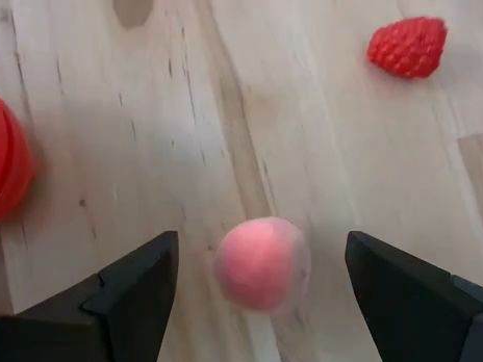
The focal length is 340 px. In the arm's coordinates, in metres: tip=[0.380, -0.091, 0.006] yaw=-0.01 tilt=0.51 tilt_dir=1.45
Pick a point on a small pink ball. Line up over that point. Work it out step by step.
Small pink ball: pixel (262, 263)
Where the gripper would land: (269, 249)
Gap right in the picture ≈ -0.003 m
Gap up in the picture ≈ -0.005 m
Picture right, in the arm's axes = (cos(yaw), sin(yaw)) = (cos(-0.01), sin(-0.01)) = (1.000, -0.010)
Picture up, in the arm's axes = (-sin(yaw), cos(yaw)) = (0.010, 1.000)
Move = gap right × picture right + gap up × picture up = -0.003 × (1.000, -0.010) + (-0.005) × (0.010, 1.000) = (-0.003, -0.005) m
Target = tip + move = (0.380, -0.091) + (-0.003, -0.005) = (0.377, -0.096) m
Distance to move = √((-0.003)² + (-0.005)²) = 0.006 m
Lined up before the move (within 0.02 m)? 0.006 < 0.02, so yes
